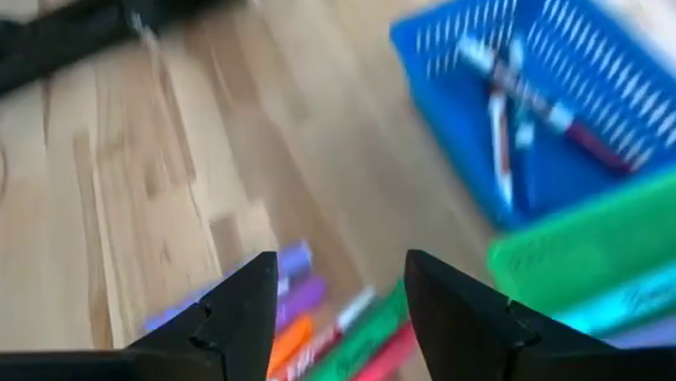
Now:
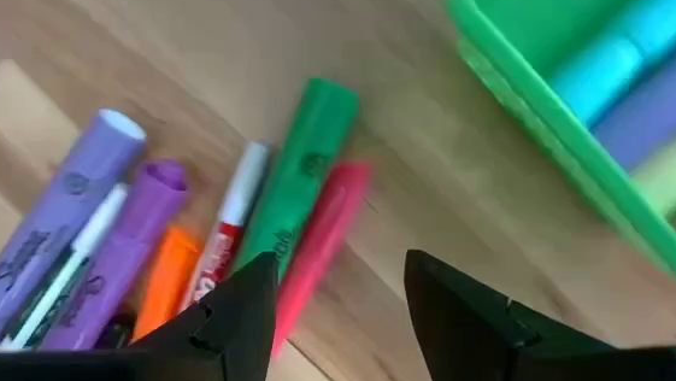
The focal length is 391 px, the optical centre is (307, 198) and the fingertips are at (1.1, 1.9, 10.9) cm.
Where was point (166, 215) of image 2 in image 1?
[306, 305]
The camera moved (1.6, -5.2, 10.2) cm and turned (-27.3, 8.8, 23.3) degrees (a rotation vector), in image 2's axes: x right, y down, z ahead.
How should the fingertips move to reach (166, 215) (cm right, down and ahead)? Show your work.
Match in image 1: (306, 305)
Lens distortion: small
Without the rotation = (306, 305) rotated by (27.3, -8.8, -23.3) degrees = (251, 124)
Shift in y = 124 − 215 = -91 px
Pixels from centre = 124 − 198 = -74 px
Depth = (focal length × move down − pixels from centre × move ahead) / shift = (391 × (-5.2) − (-74) × 10.2) / (-91) = (-2033.2 − (-754.8)) / (-91) = -1278.4 / (-91) = 14.0 cm
Right of the camera = (x − centre x) × depth / focal length = (166 − 307) × 14.0 / 391 = -5.0 cm
Down from the camera = (y − centre y) × depth / focal length = (215 − 198) × 14.0 / 391 = 0.6 cm
From the fingertips = (right, down, depth) − fingertips = (-5.0, 0.6, 14.0) − (1.1, 1.9, 10.9) = (-6.1, -1.3, 3.1) cm
Between the fingers? no
